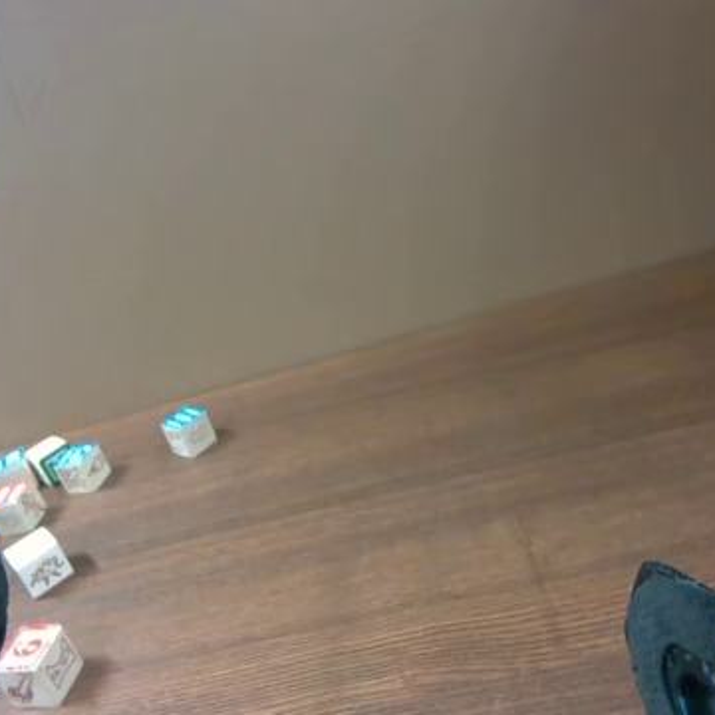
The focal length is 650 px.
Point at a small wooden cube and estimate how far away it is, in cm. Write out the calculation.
Location: (34, 555)
Edge pixels: (23, 539), (55, 585)
Span in the image = sqrt((55 - 23)^2 + (585 - 539)^2) = 56 px
Real span ≈ 3.8 cm
Distance = focal length * real span / span in the image = 650 * 3.8 / 56 = 44.1 cm
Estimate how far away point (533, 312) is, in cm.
61.0
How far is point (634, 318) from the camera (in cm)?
54.5
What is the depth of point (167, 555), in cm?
43.7
